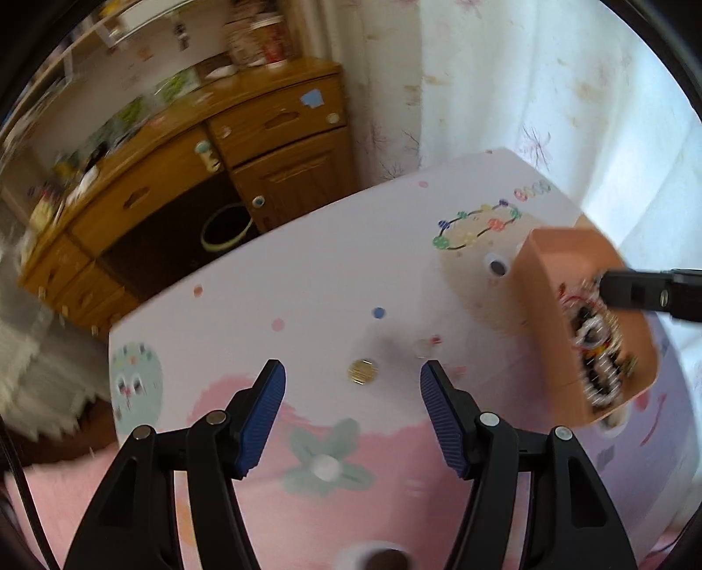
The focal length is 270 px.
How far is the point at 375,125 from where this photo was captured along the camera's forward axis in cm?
53.4

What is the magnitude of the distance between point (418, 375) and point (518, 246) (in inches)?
7.07

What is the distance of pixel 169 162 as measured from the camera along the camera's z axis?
0.474 m

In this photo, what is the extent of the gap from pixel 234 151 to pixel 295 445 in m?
0.639

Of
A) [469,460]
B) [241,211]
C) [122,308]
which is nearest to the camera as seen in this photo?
[469,460]

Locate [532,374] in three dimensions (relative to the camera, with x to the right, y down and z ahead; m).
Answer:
(0.157, 0.066, 0.187)

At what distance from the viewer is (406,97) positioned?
37.2 centimetres

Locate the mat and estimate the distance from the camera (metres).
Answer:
(307, 307), 0.244 metres

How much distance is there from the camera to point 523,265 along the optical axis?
215 millimetres

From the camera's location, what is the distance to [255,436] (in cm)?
7.7

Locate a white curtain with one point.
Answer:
[548, 87]

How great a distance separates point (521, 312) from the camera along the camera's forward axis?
0.215m

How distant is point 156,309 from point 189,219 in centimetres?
90.1

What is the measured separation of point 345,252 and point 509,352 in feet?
0.596

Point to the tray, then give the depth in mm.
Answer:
(539, 307), 193 mm

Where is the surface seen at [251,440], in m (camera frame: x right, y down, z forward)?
(-0.031, 0.045, 0.073)

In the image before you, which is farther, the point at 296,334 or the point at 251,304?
the point at 251,304

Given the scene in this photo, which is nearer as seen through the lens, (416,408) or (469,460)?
(469,460)

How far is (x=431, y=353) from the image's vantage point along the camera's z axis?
21.0 centimetres

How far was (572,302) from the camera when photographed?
18.2 cm
